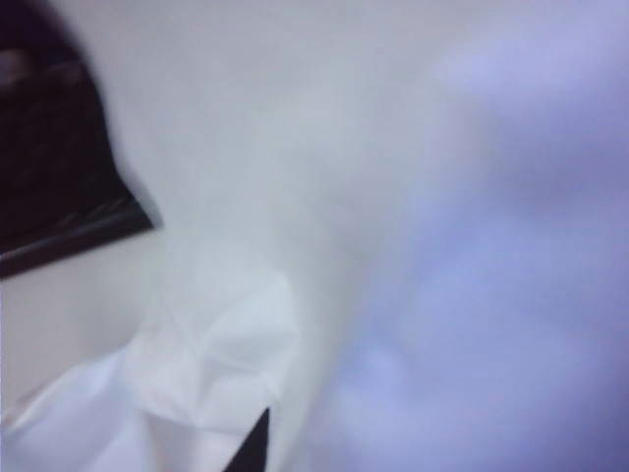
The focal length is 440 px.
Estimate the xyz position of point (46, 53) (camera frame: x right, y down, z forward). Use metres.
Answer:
(-0.238, -0.159, 0.386)

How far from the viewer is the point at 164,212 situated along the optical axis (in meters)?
0.270

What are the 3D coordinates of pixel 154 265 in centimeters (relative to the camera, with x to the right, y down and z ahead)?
(-9.6, 1.6, 25.7)

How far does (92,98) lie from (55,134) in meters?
0.035

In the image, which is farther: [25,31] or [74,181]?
[25,31]

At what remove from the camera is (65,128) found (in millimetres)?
273

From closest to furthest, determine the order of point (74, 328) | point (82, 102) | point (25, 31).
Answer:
point (74, 328), point (82, 102), point (25, 31)

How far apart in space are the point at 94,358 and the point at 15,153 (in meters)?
0.135

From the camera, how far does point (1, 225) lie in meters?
0.237

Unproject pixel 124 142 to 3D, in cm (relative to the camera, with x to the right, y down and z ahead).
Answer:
(-12.3, -5.9, 27.9)

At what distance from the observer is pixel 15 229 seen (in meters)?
0.240

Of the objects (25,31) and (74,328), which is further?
(25,31)

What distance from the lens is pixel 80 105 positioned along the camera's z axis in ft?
0.937

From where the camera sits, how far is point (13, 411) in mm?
198

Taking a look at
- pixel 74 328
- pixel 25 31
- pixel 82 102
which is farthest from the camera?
pixel 25 31

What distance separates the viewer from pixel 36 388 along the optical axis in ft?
0.686

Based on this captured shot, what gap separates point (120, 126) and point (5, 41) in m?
0.183

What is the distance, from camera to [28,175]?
25.2 centimetres

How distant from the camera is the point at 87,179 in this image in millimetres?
250

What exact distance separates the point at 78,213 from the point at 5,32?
0.231 m

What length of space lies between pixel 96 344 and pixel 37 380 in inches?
1.14

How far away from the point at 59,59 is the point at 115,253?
234 millimetres

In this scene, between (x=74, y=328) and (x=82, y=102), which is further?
(x=82, y=102)
